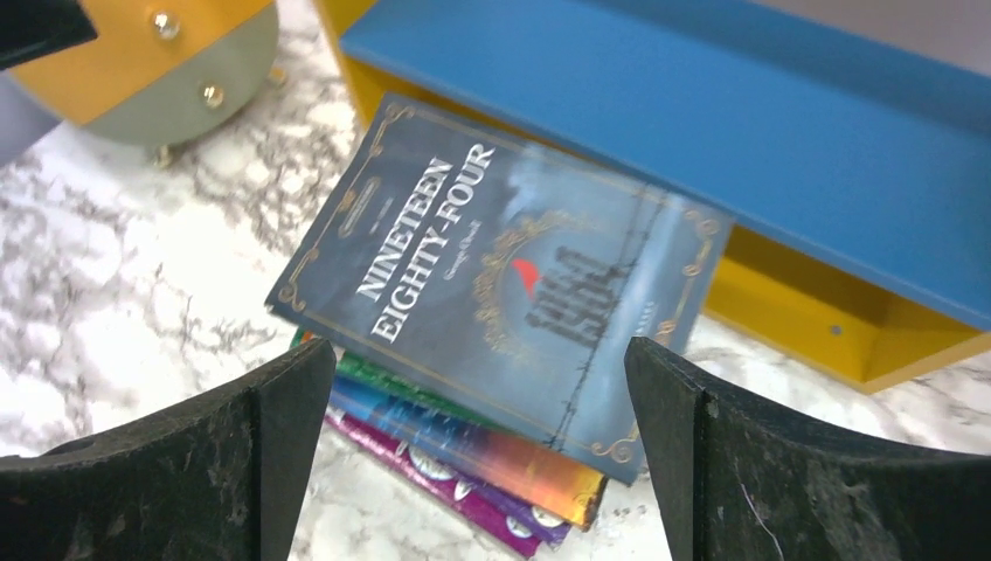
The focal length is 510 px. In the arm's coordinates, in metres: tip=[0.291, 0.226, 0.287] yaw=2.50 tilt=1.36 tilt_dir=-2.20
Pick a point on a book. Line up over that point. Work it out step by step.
Book: pixel (493, 257)
Spot straight below the gripper: (492, 424)
Gap right in the image ≈ 0.002 m
Gap up in the image ≈ 0.084 m
Image right, in the arm's axes = (cos(yaw), sin(yaw)) = (cos(2.50), sin(2.50)) = (-0.801, 0.598)
Image up, in the arm's axes = (-sin(yaw), cos(yaw)) = (-0.598, -0.801)
Move = gap right × image right + gap up × image up = 0.002 × (-0.801, 0.598) + 0.084 × (-0.598, -0.801) = (-0.052, -0.066) m
Target = tip + move = (0.291, 0.226) + (-0.052, -0.066) = (0.239, 0.160) m
Distance to move = √((-0.052)² + (-0.066)²) = 0.084 m
Lined up before the move (within 0.02 m)? 0.084 ≥ 0.02, so no
